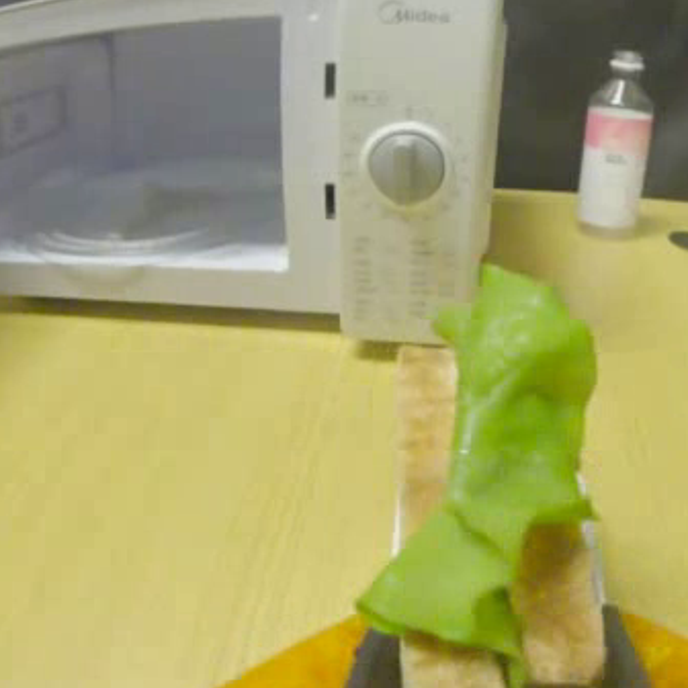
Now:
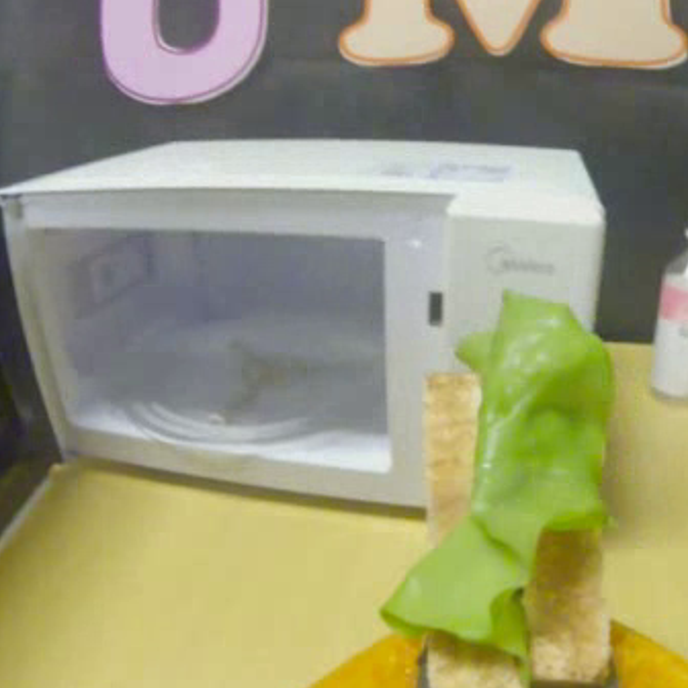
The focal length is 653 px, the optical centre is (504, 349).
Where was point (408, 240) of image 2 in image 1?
[305, 16]
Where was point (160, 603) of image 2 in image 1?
[36, 423]
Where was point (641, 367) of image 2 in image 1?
[568, 206]
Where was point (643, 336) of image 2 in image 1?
[571, 174]
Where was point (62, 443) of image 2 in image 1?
out of view
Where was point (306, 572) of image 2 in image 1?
[192, 385]
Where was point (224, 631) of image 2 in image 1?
[96, 445]
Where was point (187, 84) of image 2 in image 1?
out of view
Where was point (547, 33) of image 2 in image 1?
out of view
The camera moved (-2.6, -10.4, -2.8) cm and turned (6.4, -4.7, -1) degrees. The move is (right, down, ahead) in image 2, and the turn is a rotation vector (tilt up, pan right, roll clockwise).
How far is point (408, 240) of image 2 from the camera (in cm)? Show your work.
In image 1: (305, 16)
Lens distortion: too large to triangulate
Depth: about 36.2 cm
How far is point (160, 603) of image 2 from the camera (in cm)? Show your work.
In image 1: (36, 423)
Lens distortion: too large to triangulate
Depth: about 34.3 cm
